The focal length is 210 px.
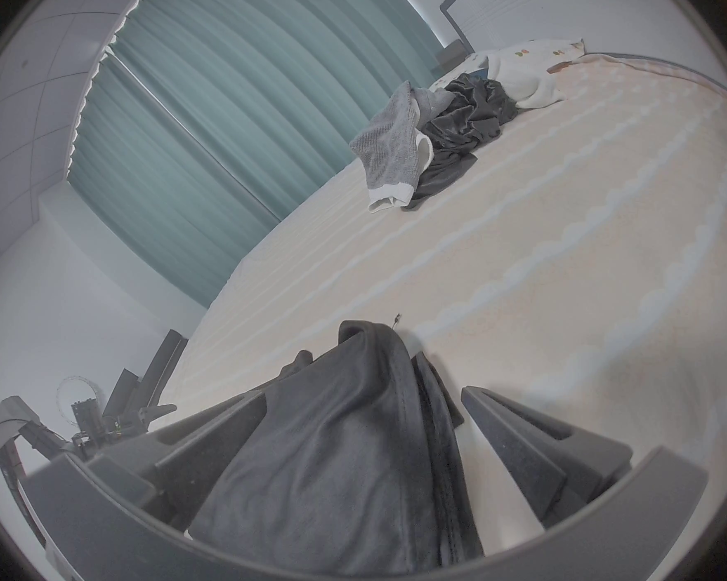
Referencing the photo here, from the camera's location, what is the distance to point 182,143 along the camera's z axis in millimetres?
1088

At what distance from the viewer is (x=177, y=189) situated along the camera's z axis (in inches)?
51.61

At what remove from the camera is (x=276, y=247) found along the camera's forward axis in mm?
784

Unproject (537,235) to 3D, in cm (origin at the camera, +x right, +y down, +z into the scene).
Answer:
(13.4, -4.2, 13.5)

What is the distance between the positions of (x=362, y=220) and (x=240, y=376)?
13.24 inches

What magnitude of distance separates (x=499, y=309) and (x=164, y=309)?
2.82 metres

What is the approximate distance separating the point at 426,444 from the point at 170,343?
2707mm

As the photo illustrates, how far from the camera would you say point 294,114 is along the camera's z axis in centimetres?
110.5

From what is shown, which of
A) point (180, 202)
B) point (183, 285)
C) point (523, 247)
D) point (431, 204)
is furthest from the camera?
point (183, 285)

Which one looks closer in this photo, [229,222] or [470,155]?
[470,155]

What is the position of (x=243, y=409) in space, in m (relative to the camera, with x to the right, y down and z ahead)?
(-0.049, 0.049, 0.073)

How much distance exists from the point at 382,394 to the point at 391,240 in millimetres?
188

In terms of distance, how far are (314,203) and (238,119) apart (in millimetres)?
1025

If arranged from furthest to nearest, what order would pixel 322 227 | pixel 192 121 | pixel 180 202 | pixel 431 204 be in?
pixel 180 202
pixel 192 121
pixel 322 227
pixel 431 204

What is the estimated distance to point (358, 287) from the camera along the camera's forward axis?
24.7 centimetres

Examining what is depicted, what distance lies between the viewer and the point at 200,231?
5.245ft

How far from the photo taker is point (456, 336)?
0.447 feet

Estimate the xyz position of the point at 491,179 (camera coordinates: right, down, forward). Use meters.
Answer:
(0.150, -0.128, 0.211)

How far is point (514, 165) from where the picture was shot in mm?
198

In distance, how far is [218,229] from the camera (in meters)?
1.62

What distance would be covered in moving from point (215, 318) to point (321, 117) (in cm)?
133.5

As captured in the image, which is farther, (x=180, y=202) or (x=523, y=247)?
(x=180, y=202)

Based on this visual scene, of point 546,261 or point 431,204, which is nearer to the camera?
point 546,261
